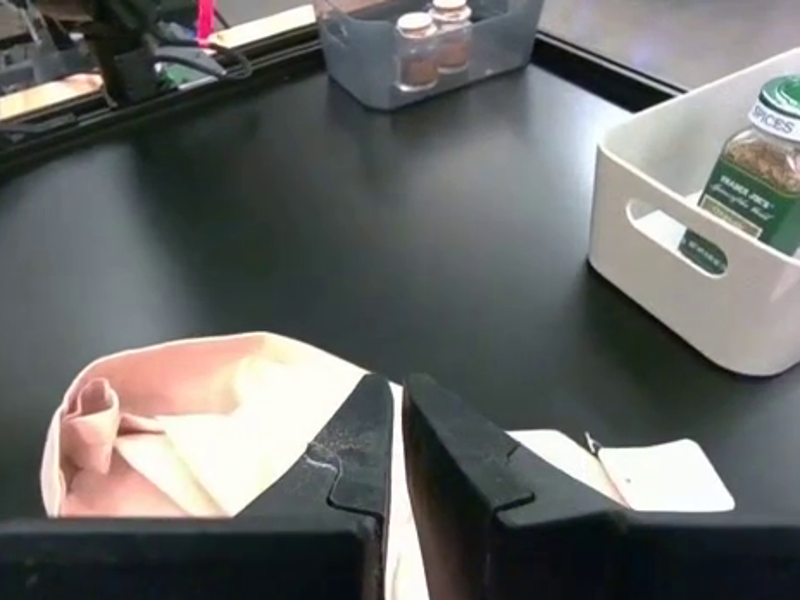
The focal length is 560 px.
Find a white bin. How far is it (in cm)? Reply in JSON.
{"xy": [759, 316], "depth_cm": 24.9}
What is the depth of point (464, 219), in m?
0.392
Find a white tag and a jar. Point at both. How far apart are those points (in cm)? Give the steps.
White tag: pixel (662, 475), depth ≈ 24.6 cm
Jar: pixel (787, 157), depth ≈ 25.6 cm
Difference in the image plane ≈ 15.7 cm
Depth difference = 25.6 - 24.6 = 1.0 cm
Distance = √(difference in the image plane² + depth difference²) = √(15.7² + 1.0²) = 15.7 cm
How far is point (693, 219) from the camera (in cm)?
25.3
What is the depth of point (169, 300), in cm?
36.5
